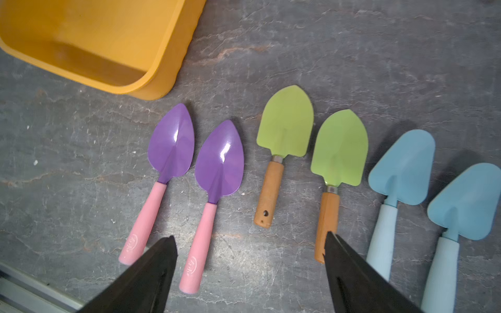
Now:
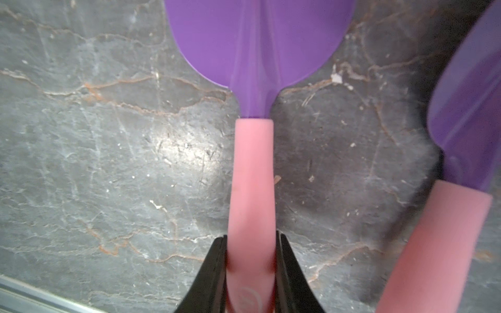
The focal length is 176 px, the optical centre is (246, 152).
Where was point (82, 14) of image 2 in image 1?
[104, 156]
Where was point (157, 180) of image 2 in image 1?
[115, 210]
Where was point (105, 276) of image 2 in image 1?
[80, 266]
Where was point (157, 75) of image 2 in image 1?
[122, 172]
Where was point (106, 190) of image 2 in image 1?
[95, 215]
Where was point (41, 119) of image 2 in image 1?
[79, 188]
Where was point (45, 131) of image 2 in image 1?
[79, 192]
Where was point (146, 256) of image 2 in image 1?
[103, 250]
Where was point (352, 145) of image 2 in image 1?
[181, 192]
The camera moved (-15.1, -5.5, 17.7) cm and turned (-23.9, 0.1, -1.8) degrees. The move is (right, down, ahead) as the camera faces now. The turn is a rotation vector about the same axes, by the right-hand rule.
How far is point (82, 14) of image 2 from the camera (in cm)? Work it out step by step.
Same point in image 1: (104, 156)
Lens distortion: small, but non-square pixels can throw off triangulation
Depth by eye ≈ 8.0 cm
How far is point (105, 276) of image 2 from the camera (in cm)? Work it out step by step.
Same point in image 1: (80, 266)
Lens distortion: small, but non-square pixels can throw off triangulation
Depth by eye ≈ 13.4 cm
